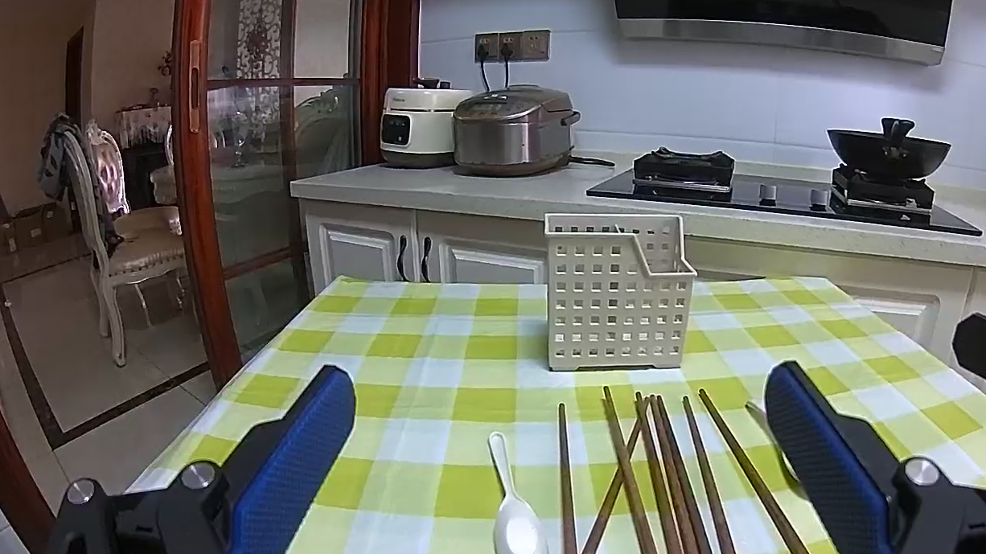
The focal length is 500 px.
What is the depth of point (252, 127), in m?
1.157
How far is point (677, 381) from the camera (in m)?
0.476
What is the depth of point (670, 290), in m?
0.476
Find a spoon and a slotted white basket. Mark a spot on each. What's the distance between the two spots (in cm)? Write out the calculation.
Spoon: pixel (520, 540), depth ~ 26.2 cm
Slotted white basket: pixel (623, 276), depth ~ 46.9 cm
Difference in the image plane ~ 17.0 cm
Depth difference = 46.9 - 26.2 = 20.7 cm
Straight-line distance = sqrt(difference in the image plane**2 + depth difference**2) = sqrt(17.0**2 + 20.7**2) = 26.8 cm
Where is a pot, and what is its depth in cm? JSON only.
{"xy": [886, 156], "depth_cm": 83.7}
